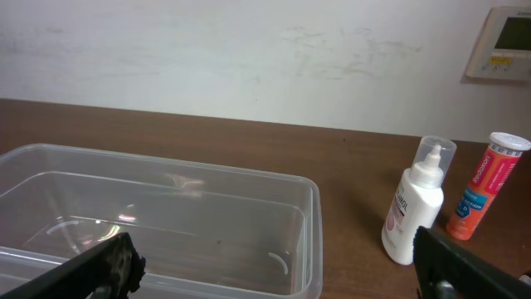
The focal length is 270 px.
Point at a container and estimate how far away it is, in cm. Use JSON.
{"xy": [220, 223], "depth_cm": 30.5}
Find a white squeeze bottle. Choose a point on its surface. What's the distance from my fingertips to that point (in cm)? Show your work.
Where the fingertips would meet: pixel (262, 247), depth ≈ 9.5 cm
White squeeze bottle: pixel (417, 200), depth ≈ 26.1 cm
Forward = object depth - fingertip depth = 26.1 - 9.5 = 16.6 cm
Right of the fingertips ≈ 15.1 cm
Down from the fingertips ≈ 1.6 cm
Distance = √(forward² + right² + down²) = √(16.6² + 15.1² + 1.6²) = 22.5 cm
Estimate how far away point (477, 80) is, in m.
0.53
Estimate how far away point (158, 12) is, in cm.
55.2
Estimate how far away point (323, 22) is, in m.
0.52
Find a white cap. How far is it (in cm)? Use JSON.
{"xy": [509, 141], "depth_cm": 27.7}
